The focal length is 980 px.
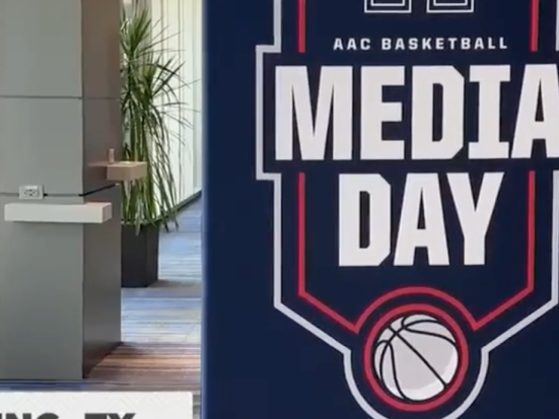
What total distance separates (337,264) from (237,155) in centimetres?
18

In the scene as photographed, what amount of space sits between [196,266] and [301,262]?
675 centimetres

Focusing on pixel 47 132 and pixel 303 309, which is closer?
pixel 303 309

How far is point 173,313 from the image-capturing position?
6.08 m

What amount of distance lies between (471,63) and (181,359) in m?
3.98

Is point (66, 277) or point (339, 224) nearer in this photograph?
point (339, 224)

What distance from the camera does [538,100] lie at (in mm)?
1167

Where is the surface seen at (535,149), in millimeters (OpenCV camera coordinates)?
(313, -73, 1173)

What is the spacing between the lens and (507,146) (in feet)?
3.85

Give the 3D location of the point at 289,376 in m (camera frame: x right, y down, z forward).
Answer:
(0.01, 0.21, 1.24)

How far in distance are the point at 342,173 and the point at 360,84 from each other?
0.36ft

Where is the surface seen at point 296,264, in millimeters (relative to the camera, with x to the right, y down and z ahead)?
(22, 68, 1215)

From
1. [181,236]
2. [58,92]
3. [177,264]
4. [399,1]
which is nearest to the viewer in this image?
[399,1]

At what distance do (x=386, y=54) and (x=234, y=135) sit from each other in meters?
0.21

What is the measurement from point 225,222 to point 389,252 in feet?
0.67

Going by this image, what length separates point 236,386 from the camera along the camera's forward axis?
1.26 m

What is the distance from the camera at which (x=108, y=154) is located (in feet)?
16.4

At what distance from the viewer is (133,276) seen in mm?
7011

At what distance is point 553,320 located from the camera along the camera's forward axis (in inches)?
47.5

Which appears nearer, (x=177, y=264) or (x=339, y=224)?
(x=339, y=224)

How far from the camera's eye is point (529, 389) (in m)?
1.22

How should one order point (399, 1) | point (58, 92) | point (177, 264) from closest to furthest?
point (399, 1)
point (58, 92)
point (177, 264)

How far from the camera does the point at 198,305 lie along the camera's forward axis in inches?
245
